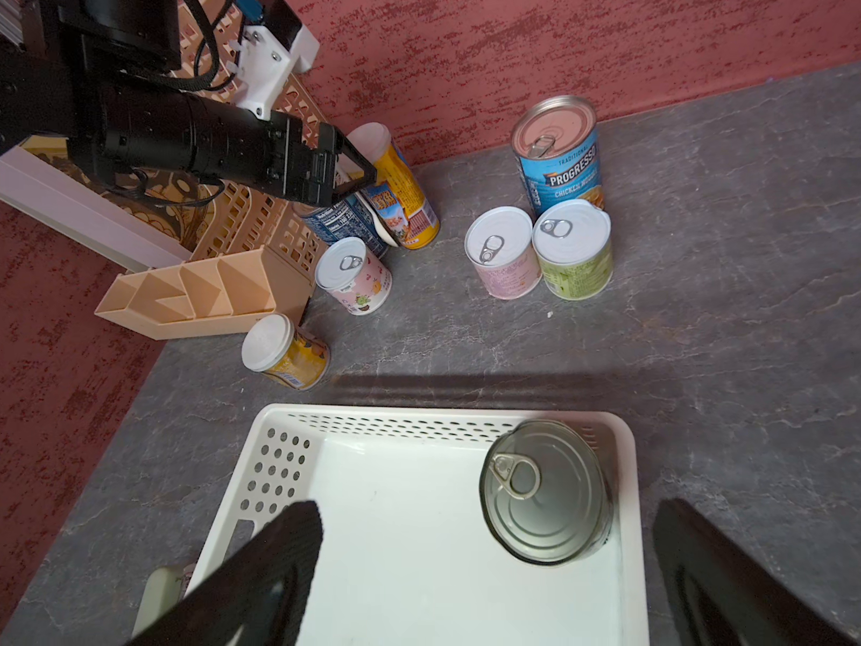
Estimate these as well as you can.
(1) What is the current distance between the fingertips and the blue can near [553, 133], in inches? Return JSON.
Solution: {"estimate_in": 13.8}
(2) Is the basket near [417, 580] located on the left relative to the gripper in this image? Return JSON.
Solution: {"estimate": true}
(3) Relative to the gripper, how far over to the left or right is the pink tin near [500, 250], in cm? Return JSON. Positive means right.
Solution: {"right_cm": 1.7}
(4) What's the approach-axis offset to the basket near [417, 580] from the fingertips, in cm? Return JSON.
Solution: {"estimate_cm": 12.1}
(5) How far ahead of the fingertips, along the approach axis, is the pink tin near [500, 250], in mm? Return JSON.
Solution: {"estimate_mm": 304}
